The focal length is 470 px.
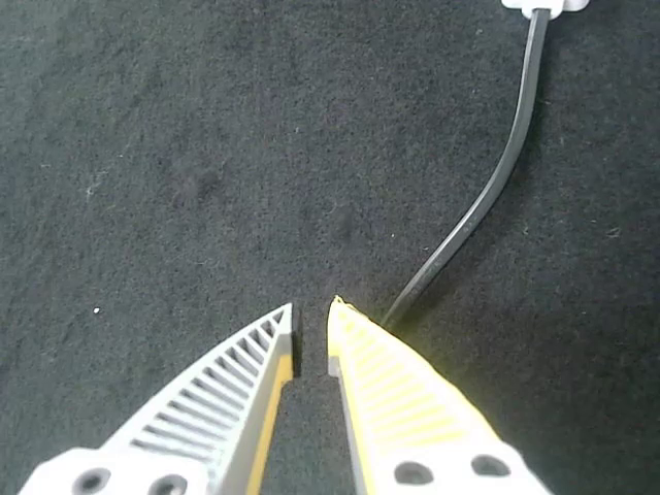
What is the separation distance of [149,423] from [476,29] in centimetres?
16.2

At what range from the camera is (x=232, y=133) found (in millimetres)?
186

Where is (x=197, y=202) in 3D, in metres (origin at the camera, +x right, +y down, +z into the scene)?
(-0.047, -0.015, 0.183)

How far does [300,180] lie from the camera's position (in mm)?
173

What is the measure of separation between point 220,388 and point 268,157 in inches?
4.12

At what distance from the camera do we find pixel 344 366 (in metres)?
0.11

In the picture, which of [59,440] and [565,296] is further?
[59,440]

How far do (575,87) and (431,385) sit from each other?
0.12 metres

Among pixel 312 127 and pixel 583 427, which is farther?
pixel 312 127

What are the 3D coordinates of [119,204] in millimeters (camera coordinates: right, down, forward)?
(-82, -15, 193)

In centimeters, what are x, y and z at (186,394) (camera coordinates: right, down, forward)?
(-2.7, 3.1, 9.5)

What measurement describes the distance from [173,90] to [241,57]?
0.106ft

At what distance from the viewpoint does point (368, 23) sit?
0.594 ft

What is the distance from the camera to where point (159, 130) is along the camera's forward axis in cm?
19.6

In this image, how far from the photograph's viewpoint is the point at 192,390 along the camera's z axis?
9.4 centimetres

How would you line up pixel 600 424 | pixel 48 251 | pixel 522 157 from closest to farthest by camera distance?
pixel 600 424
pixel 522 157
pixel 48 251

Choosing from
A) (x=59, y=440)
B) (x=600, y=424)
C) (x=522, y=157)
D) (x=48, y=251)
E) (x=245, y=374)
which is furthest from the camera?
(x=48, y=251)

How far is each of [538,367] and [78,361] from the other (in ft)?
0.53

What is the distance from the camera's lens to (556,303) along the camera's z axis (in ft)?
0.46

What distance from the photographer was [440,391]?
0.306ft

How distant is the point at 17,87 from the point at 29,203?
0.208ft

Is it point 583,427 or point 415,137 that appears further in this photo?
point 415,137

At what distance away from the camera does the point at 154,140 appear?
196 mm
